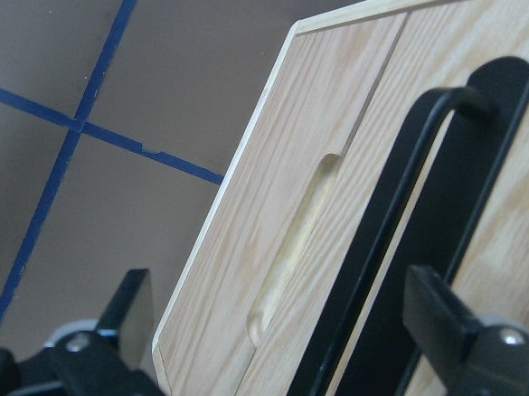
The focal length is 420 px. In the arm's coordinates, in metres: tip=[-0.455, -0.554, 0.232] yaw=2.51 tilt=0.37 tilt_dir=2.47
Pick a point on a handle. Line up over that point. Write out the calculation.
Handle: pixel (487, 107)
Going straight down, the gripper lands at: (169, 169)
Error right in the image: about 0.072 m
Error up in the image: about 0.063 m
Image right, in the arm's axes = (cos(yaw), sin(yaw)) = (cos(2.51), sin(2.51)) = (-0.807, 0.590)
Image up, in the arm's axes = (-sin(yaw), cos(yaw)) = (-0.590, -0.807)
Move = error right * image right + error up * image up = 0.072 * (-0.807, 0.590) + 0.063 * (-0.590, -0.807) = (-0.095, -0.008) m
Target = tip + move = (-0.455, -0.554) + (-0.095, -0.008) = (-0.550, -0.562) m
Length of the move = sqrt((-0.095)^2 + (-0.008)^2) = 0.095 m
Lined up already (within 0.02 m)? 0.095 >= 0.02, so no
